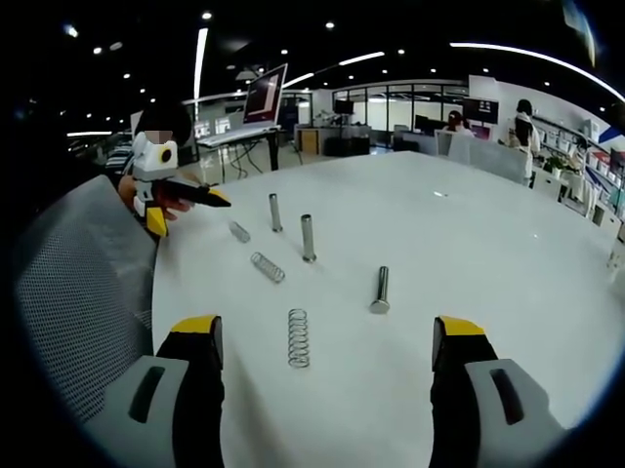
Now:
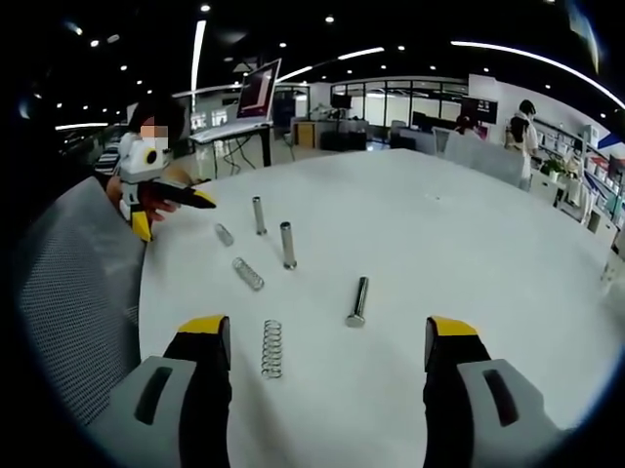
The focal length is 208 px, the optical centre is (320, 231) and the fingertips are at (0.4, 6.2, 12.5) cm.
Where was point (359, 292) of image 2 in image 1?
[380, 281]
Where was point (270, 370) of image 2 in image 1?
[298, 359]
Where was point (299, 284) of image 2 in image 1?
[319, 276]
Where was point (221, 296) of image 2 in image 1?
[239, 291]
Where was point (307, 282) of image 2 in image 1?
[327, 274]
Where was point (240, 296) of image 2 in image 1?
[260, 289]
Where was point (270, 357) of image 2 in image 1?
[297, 346]
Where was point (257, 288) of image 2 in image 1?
[278, 280]
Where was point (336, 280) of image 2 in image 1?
[355, 272]
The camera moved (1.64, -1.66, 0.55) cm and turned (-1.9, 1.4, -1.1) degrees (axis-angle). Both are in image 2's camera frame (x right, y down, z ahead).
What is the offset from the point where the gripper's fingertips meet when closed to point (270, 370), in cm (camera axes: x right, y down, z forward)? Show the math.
Match in image 1: (298, 359)
Lens distortion: too large to triangulate
Depth by eye ≈ 13.7 cm
Right of the camera ≈ -4.0 cm
Down from the camera ≈ 11.2 cm
From the fingertips = (right, down, depth) - fingertips = (-4.0, 11.2, 13.7) - (0.4, 6.2, 12.5) = (-4.4, 5.0, 1.2) cm
Would closing now pinch that exact spot? no
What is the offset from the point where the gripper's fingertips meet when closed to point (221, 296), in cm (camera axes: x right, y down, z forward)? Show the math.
Match in image 1: (239, 291)
Lens distortion: too large to triangulate
Depth by eye ≈ 20.4 cm
Right of the camera ≈ -11.0 cm
Down from the camera ≈ 7.3 cm
From the fingertips = (right, down, depth) - fingertips = (-11.0, 7.3, 20.4) - (0.4, 6.2, 12.5) = (-11.4, 1.1, 7.9) cm
Would closing now pinch that exact spot? no
